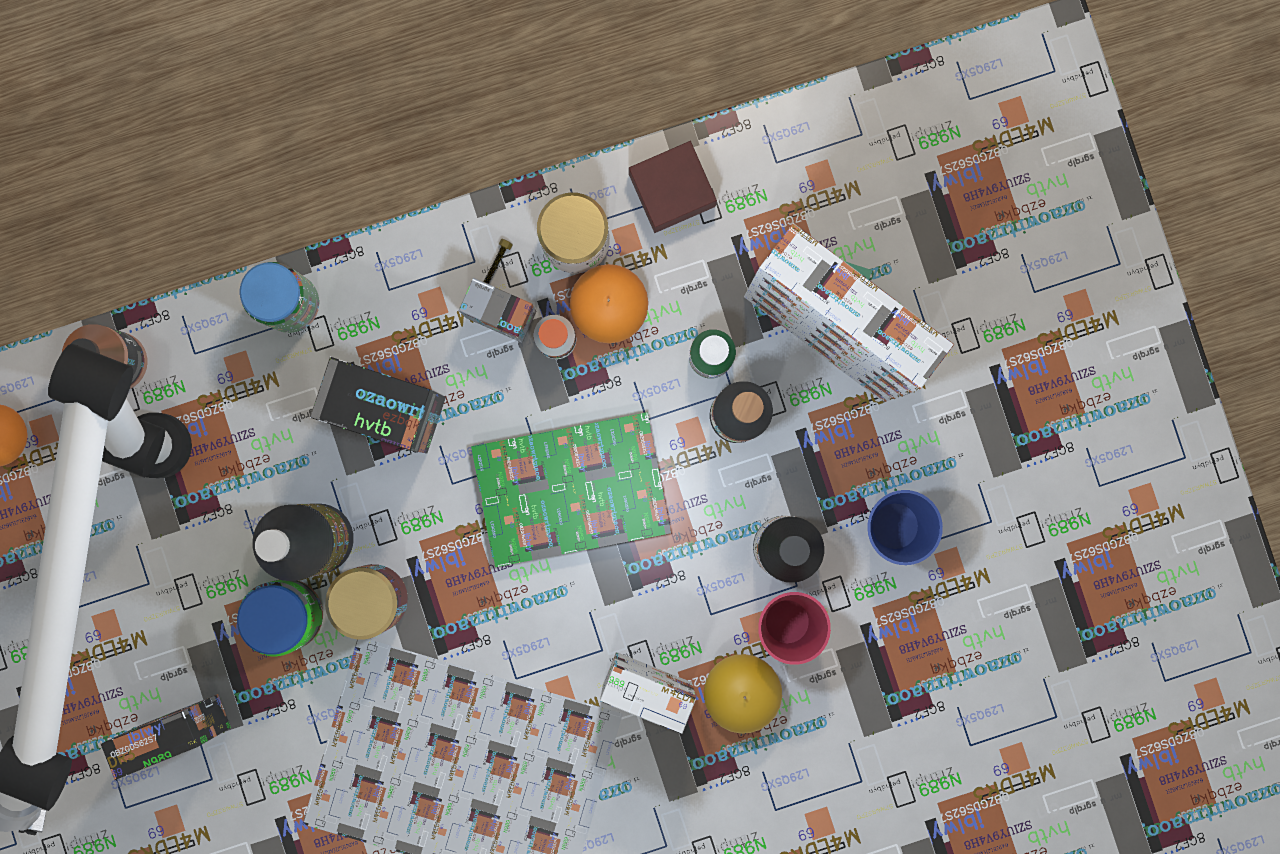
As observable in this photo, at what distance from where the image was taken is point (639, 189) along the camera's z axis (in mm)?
2287

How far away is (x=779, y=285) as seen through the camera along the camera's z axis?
2.047m

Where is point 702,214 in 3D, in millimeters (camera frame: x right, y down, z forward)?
(68, -230, 2339)

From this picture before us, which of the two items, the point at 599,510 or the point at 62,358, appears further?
the point at 599,510

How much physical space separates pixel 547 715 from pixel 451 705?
0.341 feet

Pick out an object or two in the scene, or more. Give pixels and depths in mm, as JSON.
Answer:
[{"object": "bottle", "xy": [555, 337], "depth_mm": 2245}, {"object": "box", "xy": [672, 186], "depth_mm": 2287}]

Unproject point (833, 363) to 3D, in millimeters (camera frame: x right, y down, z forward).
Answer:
(208, -68, 2324)

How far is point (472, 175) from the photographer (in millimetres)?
2981

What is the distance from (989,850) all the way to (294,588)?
31.18 inches

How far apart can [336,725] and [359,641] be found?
0.306ft

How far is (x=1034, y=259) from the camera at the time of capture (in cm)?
233.8

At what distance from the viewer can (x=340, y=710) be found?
2.323m

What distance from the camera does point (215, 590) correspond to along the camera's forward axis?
7.634 feet

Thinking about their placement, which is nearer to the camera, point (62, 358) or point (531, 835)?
point (62, 358)

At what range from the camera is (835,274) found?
202.6cm

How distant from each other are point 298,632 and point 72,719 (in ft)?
0.979

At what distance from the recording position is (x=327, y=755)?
2.321 metres

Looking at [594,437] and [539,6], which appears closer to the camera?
[594,437]
